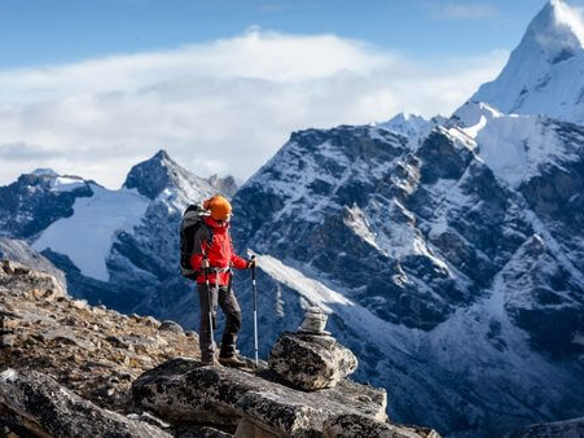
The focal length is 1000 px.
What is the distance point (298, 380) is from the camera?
2208cm

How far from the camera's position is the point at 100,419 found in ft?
57.4

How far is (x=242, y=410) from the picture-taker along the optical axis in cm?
1894

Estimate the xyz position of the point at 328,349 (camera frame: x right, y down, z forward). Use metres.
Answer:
(0.83, 3.00, 23.03)

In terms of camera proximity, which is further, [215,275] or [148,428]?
[215,275]

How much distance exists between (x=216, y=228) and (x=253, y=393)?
5.87 metres

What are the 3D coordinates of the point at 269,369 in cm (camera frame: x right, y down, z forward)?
(-50, 342, 2272)

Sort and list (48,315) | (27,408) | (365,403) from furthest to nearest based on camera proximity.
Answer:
(48,315)
(365,403)
(27,408)

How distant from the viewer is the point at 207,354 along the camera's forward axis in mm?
23574

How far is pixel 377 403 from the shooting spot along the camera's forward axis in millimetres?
22848

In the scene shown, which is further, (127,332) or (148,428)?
(127,332)

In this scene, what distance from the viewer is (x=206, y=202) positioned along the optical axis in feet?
79.7

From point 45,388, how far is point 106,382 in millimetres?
4740

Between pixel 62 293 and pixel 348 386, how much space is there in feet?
46.3

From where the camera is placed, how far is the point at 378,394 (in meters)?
23.6

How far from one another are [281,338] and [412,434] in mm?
5052

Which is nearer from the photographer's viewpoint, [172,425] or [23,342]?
[172,425]

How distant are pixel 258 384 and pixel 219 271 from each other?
389 centimetres

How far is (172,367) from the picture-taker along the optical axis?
2206 cm

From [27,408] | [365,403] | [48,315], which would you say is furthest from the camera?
[48,315]

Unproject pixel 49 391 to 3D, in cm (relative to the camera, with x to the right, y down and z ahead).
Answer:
(-431, 307, 1782)

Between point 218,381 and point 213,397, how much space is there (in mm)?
344

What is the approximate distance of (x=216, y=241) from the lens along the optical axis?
2396 cm
